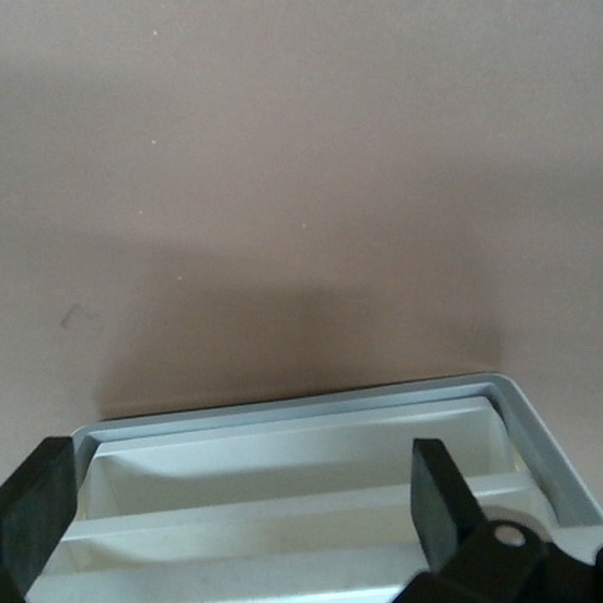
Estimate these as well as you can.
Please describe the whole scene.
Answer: A plain brownish surface with a few small pale specks and soft shadows fills the upper part of the view. Below it is a white container divided into long compartments and bordered by a grey rim. Two dark gripper fingers extend into view from the lower left and lower right.
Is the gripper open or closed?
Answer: The gripper is open.
Whether the point at [540, 440] is to the gripper's right.
Answer: Yes.
Along the approach vector, what's the offset from the TCP to the point at [540, 440]? Roughly is fine. Use a full sentence.
Answer: The approach depth from the fingertips to the point at [540, 440] is about 13 cm.
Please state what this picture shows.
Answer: The picture shows a white, compartmented container with a grey rim against a plain brownish surface, with dark gripper fingers at the lower edge.
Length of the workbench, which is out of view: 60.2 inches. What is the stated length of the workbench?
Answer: 60.2 inches
